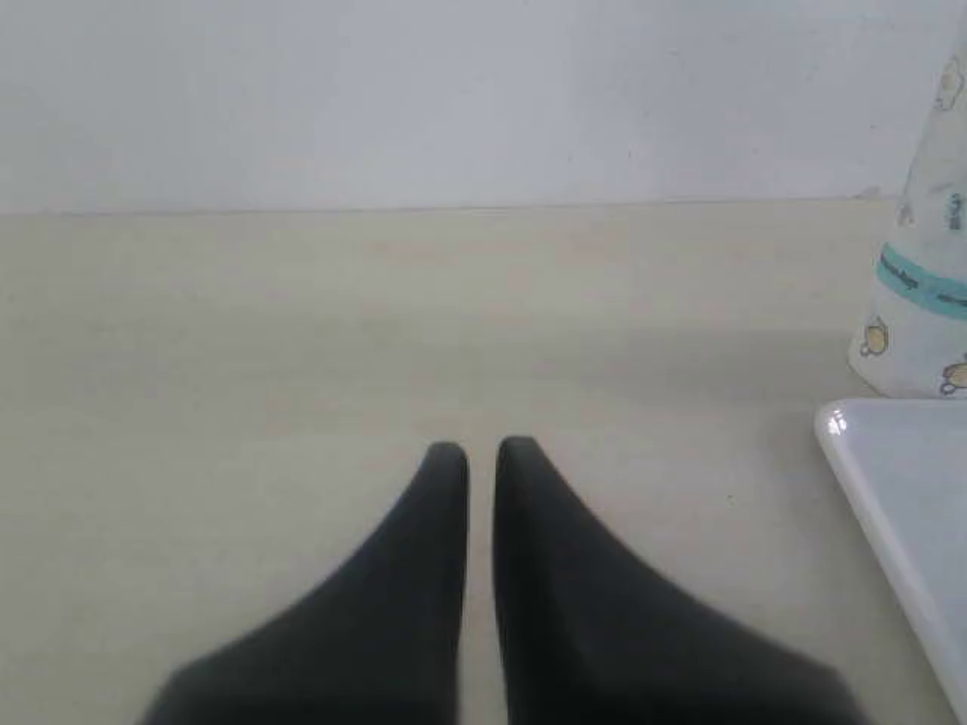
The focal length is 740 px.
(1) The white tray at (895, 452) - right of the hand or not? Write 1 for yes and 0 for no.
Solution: 1
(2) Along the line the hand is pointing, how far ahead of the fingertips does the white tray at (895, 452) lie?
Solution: Approx. 24.0 centimetres
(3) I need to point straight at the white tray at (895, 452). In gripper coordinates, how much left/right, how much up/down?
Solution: Right by 21.2 centimetres; down by 12.4 centimetres
